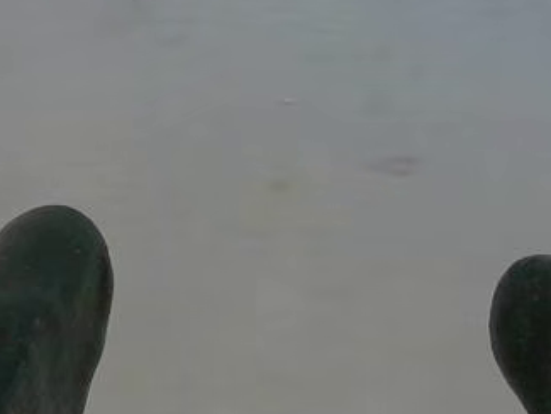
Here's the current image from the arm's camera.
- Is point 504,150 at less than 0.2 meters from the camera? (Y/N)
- N
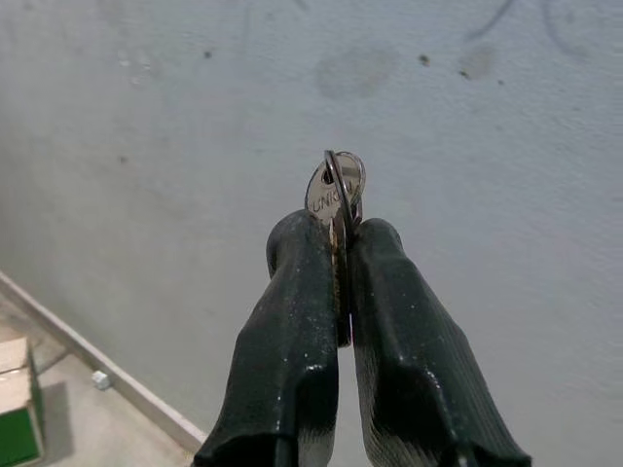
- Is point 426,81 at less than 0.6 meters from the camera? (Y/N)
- Y
